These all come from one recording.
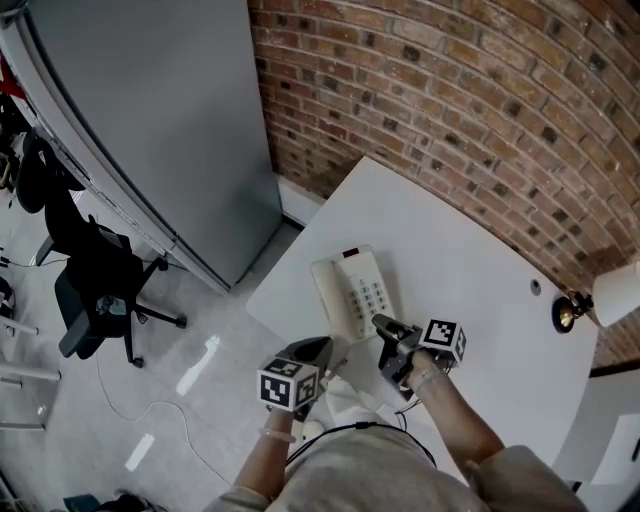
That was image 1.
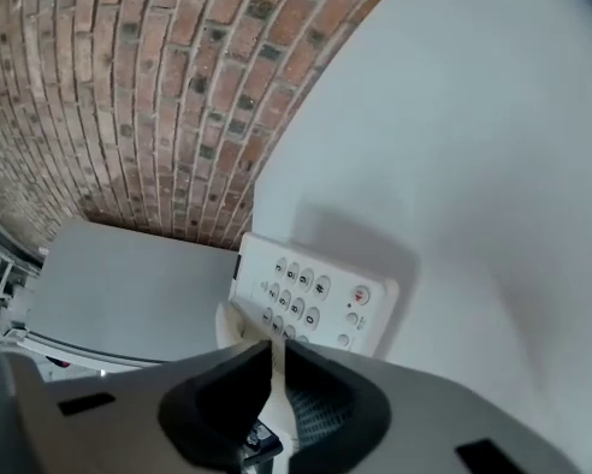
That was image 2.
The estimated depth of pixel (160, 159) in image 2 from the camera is 43 cm.
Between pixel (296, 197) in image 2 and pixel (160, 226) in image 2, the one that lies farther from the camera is pixel (160, 226) in image 2.
